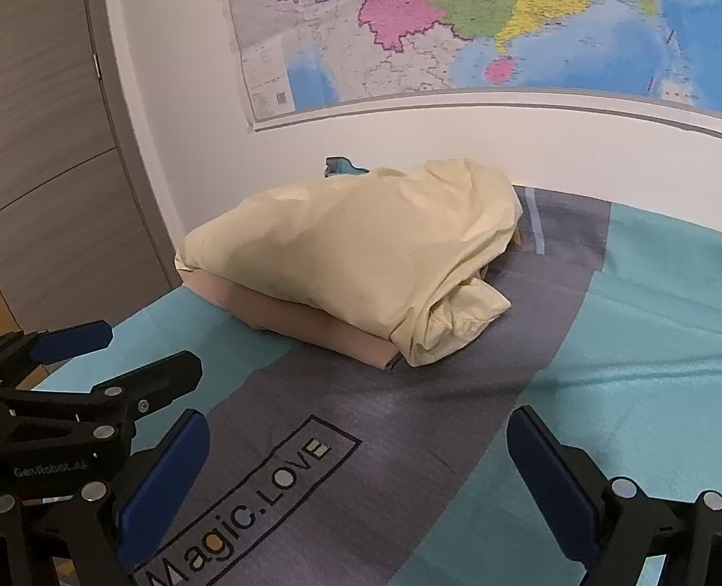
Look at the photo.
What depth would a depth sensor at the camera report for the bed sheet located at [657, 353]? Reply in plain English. The depth at the bed sheet located at [657, 353] is 19.9 centimeters.
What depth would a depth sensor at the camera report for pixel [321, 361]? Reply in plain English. The depth at pixel [321, 361] is 26.6 centimeters.
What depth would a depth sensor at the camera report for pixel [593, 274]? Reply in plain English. The depth at pixel [593, 274] is 29.8 centimeters.
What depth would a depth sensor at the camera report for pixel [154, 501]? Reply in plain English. The depth at pixel [154, 501] is 6.5 centimeters.
